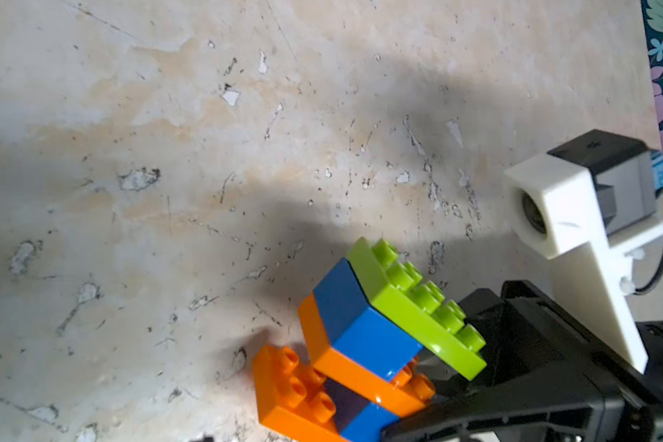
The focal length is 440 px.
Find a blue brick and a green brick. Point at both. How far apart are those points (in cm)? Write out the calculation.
Blue brick: pixel (365, 337), depth ≈ 15.2 cm
Green brick: pixel (409, 298), depth ≈ 14.8 cm
Gap across the image ≈ 2.0 cm
Depth gap = 15.2 − 14.8 = 0.4 cm
Straight-line distance = √(gap across the image² + depth gap²) = √(2.0² + 0.4²) = 2.0 cm
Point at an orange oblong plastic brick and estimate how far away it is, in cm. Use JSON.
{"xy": [294, 403], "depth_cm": 16.0}
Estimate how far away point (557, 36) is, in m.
0.425
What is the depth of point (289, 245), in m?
0.205
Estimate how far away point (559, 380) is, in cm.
16.8
